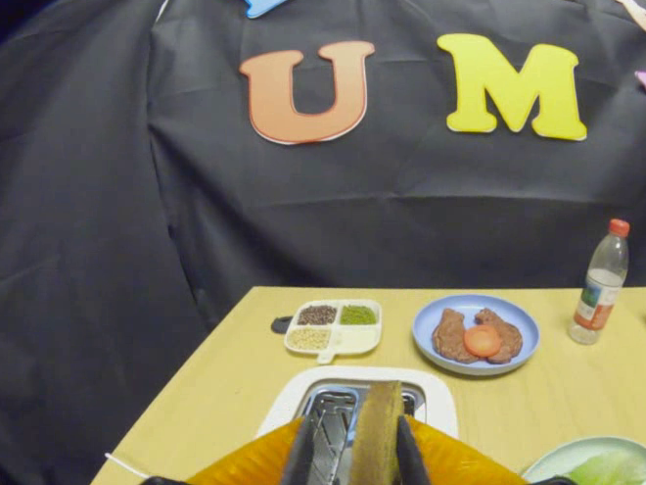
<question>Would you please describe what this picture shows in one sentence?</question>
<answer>A gripper reaches over a table holding a metal tray in a white frame, a divided dish of small grains or beans, a blue plate with brown patties and a round red slice, a plate of greens and a bottle, with colourful letters on a black cloth behind.</answer>
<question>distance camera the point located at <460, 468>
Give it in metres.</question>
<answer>about 0.069 m</answer>
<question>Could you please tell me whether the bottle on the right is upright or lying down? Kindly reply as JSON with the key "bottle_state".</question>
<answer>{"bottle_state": "upright"}</answer>
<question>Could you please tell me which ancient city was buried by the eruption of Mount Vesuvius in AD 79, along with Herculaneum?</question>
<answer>Pompeii</answer>
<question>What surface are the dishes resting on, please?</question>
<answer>A pale yellow, wood-like tabletop</answer>
